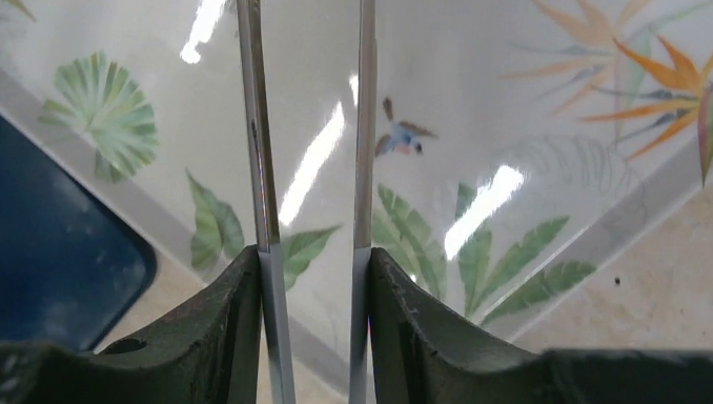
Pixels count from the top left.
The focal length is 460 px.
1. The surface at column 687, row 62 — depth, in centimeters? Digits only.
20.0
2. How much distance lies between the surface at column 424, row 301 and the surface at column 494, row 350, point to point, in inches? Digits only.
1.1
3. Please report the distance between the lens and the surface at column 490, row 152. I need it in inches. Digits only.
8.7
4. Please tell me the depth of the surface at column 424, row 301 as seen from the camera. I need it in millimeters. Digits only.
100
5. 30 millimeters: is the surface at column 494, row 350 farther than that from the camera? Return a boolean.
True
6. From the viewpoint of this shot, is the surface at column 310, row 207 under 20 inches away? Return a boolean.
True
